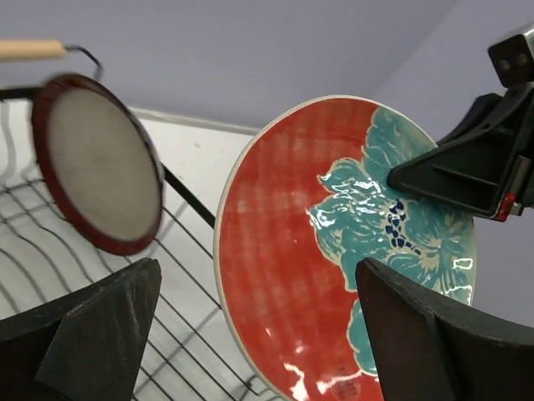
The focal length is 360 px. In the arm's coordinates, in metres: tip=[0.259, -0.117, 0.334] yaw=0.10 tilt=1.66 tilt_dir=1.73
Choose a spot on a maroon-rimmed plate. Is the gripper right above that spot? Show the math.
Maroon-rimmed plate: at (97, 163)
Spot straight below the gripper: below the image
Error right in the image ≈ -0.101 m
Error up in the image ≈ 0.232 m
Image right, in the arm's axes = (cos(yaw), sin(yaw)) = (cos(0.10), sin(0.10)) = (0.995, 0.100)
Image up, in the arm's axes = (-sin(yaw), cos(yaw)) = (-0.100, 0.995)
Move = error right * image right + error up * image up = -0.101 * (0.995, 0.100) + 0.232 * (-0.100, 0.995) = (-0.124, 0.221) m
Goal = tip + move = (0.259, -0.117) + (-0.124, 0.221) = (0.135, 0.104) m
Length of the move = sqrt((-0.124)^2 + 0.221^2) = 0.253 m
Lined up (within 0.02 m)? 0.253 >= 0.02, so no
